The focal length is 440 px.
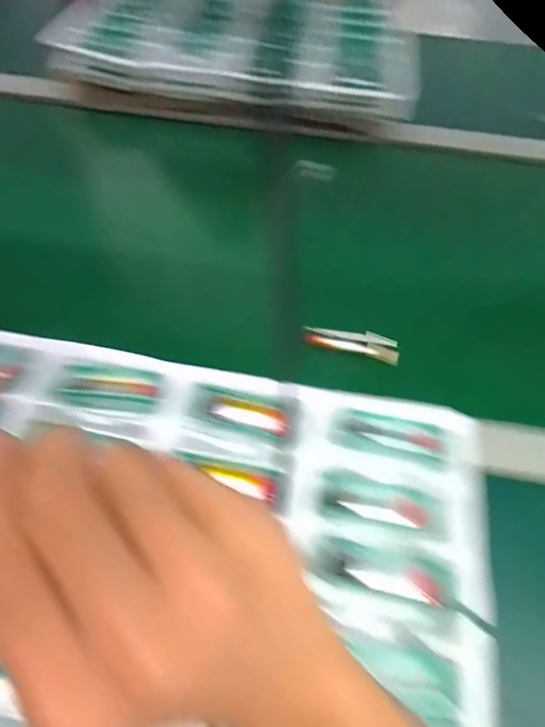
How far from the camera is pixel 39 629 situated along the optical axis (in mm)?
102

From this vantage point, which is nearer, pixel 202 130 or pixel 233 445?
pixel 233 445

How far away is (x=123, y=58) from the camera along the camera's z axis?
572 millimetres

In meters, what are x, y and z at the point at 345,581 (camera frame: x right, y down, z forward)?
(0.048, 0.144, 0.285)

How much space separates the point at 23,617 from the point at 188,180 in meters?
0.723

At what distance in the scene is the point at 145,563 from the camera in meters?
0.111

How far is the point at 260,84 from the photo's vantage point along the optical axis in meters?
0.607

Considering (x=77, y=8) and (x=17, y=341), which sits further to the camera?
(x=77, y=8)

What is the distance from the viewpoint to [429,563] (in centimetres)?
28.4

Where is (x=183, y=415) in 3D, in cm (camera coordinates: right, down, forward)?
(-6.9, 4.1, 33.7)

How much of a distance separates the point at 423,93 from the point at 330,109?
1.223 ft

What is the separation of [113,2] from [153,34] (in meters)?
0.134

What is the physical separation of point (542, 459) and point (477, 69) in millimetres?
803

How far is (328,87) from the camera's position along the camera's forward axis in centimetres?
59.2

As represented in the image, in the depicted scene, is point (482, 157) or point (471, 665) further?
point (482, 157)

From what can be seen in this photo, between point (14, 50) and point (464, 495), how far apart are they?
0.987 m

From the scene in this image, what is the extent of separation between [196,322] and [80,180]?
0.319m

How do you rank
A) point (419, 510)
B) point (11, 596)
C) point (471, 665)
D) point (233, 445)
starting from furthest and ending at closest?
point (233, 445) → point (419, 510) → point (471, 665) → point (11, 596)

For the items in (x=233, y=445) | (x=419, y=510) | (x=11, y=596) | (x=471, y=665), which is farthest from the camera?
(x=233, y=445)

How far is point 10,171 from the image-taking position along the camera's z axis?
0.669 metres

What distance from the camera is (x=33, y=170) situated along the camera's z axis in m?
0.681

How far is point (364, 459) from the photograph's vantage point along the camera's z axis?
0.337 metres

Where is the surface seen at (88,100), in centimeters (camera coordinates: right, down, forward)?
(-26.2, -37.3, 63.0)
